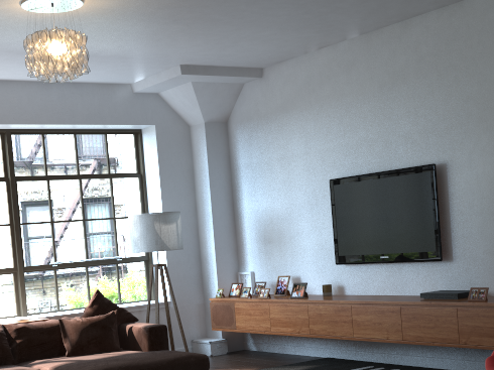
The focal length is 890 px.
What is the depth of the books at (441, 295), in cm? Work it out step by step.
Opposite edges: (420, 294), (468, 295)
Physical size ≈ 39.7 cm
Apparent size = √((468 − 420)² + (295 − 294)²) = 48 px
Depth = focal length × physical size / apparent size = 890 × 39.7 / 48 = 736.1 cm
